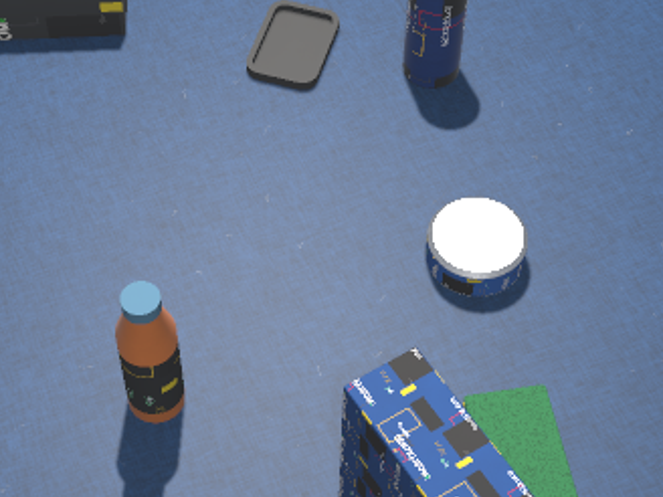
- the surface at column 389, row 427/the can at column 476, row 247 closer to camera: surface at column 389, row 427
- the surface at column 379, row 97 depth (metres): 1.4
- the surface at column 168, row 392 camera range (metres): 1.2
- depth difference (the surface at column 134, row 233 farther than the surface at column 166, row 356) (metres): 0.2
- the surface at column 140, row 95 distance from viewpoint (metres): 1.4
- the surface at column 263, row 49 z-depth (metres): 1.5
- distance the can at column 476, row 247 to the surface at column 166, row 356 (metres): 0.3
